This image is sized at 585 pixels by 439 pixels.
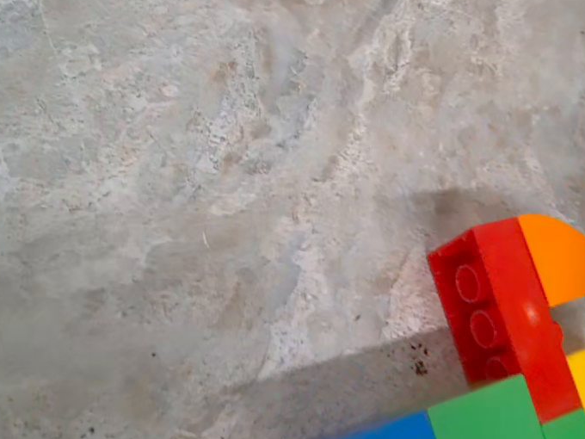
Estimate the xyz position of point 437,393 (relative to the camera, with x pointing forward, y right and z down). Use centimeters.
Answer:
(19.8, 5.1, 5.8)

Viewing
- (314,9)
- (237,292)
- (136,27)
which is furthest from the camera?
(314,9)

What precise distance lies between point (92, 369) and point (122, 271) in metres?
0.029

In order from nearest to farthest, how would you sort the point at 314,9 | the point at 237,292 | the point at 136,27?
the point at 237,292 → the point at 136,27 → the point at 314,9

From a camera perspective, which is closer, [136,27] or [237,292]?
[237,292]

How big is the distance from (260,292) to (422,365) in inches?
2.49

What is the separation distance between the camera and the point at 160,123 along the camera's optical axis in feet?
0.657

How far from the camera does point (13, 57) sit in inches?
7.58

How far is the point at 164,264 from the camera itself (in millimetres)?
185

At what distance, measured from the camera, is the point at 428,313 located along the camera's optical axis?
20.8cm

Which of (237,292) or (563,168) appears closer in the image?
(237,292)

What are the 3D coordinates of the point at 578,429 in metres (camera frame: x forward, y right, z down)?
(0.181, 0.094, 0.065)

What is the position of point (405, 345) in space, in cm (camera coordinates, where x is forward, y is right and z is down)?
(20.0, 4.0, 4.3)

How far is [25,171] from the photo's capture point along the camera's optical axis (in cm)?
18.2

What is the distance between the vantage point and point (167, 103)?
0.667 feet

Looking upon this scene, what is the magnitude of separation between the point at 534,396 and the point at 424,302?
0.048 meters

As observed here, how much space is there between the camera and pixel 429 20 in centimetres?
25.4

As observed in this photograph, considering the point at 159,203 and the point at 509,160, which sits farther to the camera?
the point at 509,160

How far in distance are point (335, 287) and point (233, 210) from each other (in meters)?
0.043

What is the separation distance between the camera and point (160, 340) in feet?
0.580

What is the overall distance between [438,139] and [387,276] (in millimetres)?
62

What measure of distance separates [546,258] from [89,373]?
15.7cm

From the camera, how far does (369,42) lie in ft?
0.789
